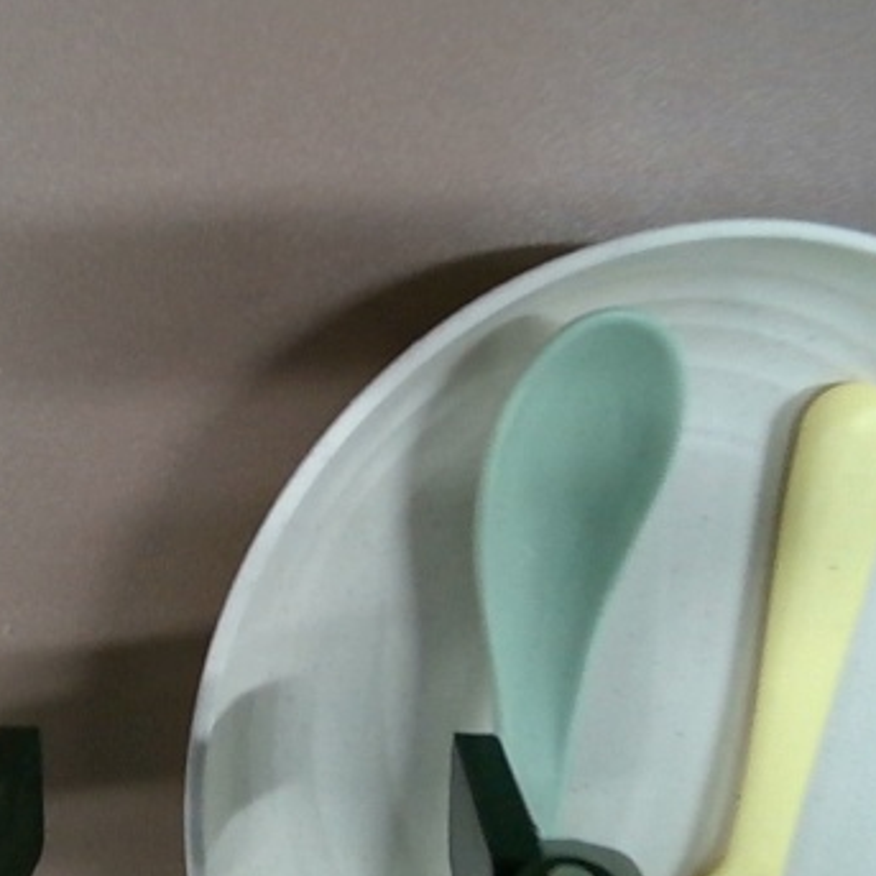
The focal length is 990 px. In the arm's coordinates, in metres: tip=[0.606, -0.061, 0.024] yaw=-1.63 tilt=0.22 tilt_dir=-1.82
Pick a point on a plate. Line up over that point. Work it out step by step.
Plate: pixel (325, 685)
Where the gripper would land: (232, 771)
Gap right in the picture ≈ 0.019 m
Gap up in the picture ≈ 0.012 m
Picture right, in the arm's axes = (cos(yaw), sin(yaw)) = (cos(-1.63), sin(-1.63)) = (-0.059, -0.998)
Picture up, in the arm's axes = (-sin(yaw), cos(yaw)) = (0.998, -0.059)
Move = gap right × picture right + gap up × picture up = 0.019 × (-0.059, -0.998) + 0.012 × (0.998, -0.059) = (0.011, -0.020) m
Goal = tip + move = (0.606, -0.061) + (0.011, -0.020) = (0.617, -0.081) m
Distance to move = √(0.011² + (-0.020)²) = 0.023 m
Already lined up (within 0.02 m)? 0.023 ≥ 0.02, so no
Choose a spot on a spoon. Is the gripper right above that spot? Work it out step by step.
Spoon: pixel (568, 517)
Where the gripper would land: (232, 771)
Gap right in the picture ≈ 0.061 m
Gap up in the picture ≈ 0.045 m
Picture right, in the arm's axes = (cos(yaw), sin(yaw)) = (cos(-1.63), sin(-1.63)) = (-0.059, -0.998)
Picture up, in the arm's axes = (-sin(yaw), cos(yaw)) = (0.998, -0.059)
Move = gap right × picture right + gap up × picture up = 0.061 × (-0.059, -0.998) + 0.045 × (0.998, -0.059) = (0.041, -0.064) m
Goal = tip + move = (0.606, -0.061) + (0.041, -0.064) = (0.647, -0.125) m
Distance to move = √(0.041² + (-0.064)²) = 0.076 m
Lined up (within 0.02 m)? 0.076 ≥ 0.02, so no
